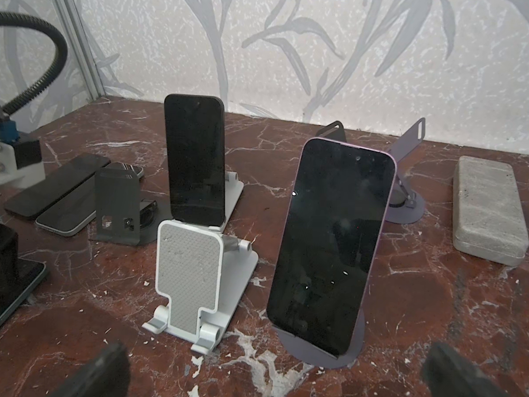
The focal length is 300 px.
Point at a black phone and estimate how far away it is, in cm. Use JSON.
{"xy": [194, 160], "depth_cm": 35.3}
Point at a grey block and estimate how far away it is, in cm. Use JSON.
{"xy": [489, 211], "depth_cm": 34.8}
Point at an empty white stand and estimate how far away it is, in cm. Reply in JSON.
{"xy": [187, 267], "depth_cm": 25.9}
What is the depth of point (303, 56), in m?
0.596
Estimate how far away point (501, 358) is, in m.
0.258
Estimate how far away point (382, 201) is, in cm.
20.9
